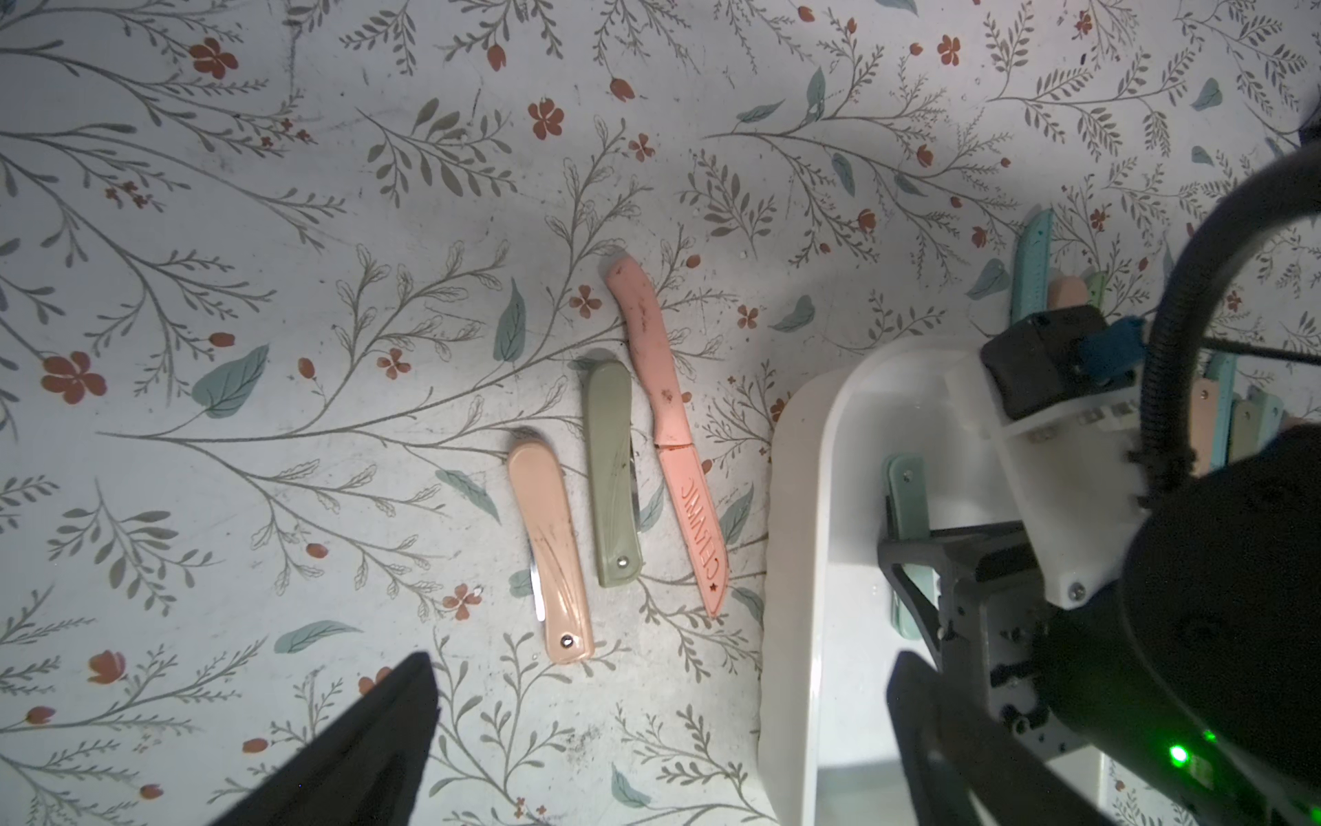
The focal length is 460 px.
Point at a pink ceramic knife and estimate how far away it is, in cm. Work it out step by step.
Position in the image: (680, 442)
Edges: (621, 258), (724, 599)
Size in pixels = √((724 − 621)² + (599 − 258)²) = 356 px
Physical size ≈ 16.6 cm
Depth = focal length × physical size ÷ size in pixels = 460 × 16.6 ÷ 356 = 21.4 cm
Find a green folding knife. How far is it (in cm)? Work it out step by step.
Position in the image: (611, 472)
Edges: (604, 360), (619, 586)
Size in pixels = √((619 − 604)² + (586 − 360)²) = 226 px
Physical size ≈ 10.0 cm
Depth = focal length × physical size ÷ size in pixels = 460 × 10.0 ÷ 226 = 20.4 cm
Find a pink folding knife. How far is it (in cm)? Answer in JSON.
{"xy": [551, 551], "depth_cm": 21.1}
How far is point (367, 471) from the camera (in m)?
0.201
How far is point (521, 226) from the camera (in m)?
0.214
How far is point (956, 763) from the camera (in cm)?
7.4
